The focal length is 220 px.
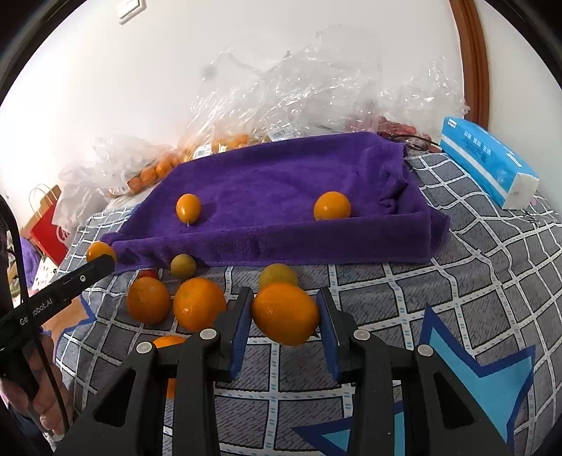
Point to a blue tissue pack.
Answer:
(488, 164)

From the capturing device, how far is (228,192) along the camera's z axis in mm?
283

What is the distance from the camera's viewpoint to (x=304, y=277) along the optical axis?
0.164 m

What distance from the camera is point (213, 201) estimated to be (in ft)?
0.894

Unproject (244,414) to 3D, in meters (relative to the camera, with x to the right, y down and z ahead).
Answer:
(-0.023, 0.102, 0.094)

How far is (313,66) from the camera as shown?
0.235 meters

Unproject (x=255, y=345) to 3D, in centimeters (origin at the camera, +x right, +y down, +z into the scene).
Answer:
(-1.9, 7.1, 13.0)

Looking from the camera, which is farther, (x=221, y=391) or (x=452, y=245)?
(x=452, y=245)

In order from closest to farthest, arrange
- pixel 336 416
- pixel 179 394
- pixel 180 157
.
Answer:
pixel 179 394 < pixel 336 416 < pixel 180 157

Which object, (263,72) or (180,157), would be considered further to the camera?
(180,157)

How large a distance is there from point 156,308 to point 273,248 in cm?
10.7

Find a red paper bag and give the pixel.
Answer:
(48, 228)

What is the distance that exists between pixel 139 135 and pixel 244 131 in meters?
0.335

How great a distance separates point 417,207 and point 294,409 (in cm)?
16.7

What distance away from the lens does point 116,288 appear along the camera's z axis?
19.0cm

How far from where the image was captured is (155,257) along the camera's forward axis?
0.191 metres

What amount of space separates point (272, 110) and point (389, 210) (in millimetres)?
274

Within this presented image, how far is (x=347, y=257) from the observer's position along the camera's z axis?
0.519 feet

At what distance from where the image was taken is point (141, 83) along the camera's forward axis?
0.345m
